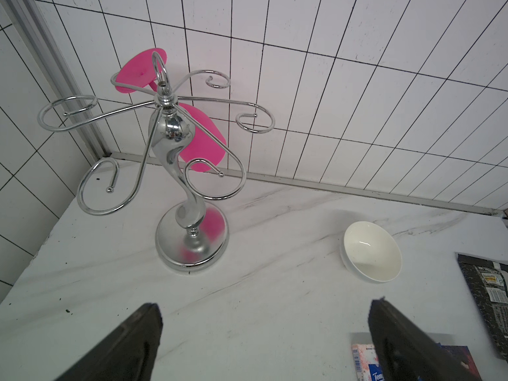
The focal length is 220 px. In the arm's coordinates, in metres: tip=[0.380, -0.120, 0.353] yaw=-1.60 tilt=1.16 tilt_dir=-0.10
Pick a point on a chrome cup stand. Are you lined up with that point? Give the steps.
Chrome cup stand: at (192, 230)
Going straight down, the gripper lands at: (223, 358)
Offset right in the image ≈ -0.079 m
Offset up in the image ≈ 0.187 m
Image right, in the arm's axes = (cos(yaw), sin(yaw)) = (cos(-1.60), sin(-1.60)) = (-0.029, -1.000)
Image up, in the arm's axes = (-sin(yaw), cos(yaw)) = (1.000, -0.029)
Move = offset right · image right + offset up · image up = -0.079 · (-0.029, -1.000) + 0.187 · (1.000, -0.029) = (0.189, 0.074) m
Target = tip + move = (0.380, -0.120) + (0.189, 0.074) = (0.569, -0.046) m
Distance to move = √(0.189² + 0.074²) = 0.203 m
Lined up (within 0.02 m)? 0.203 ≥ 0.02, so no
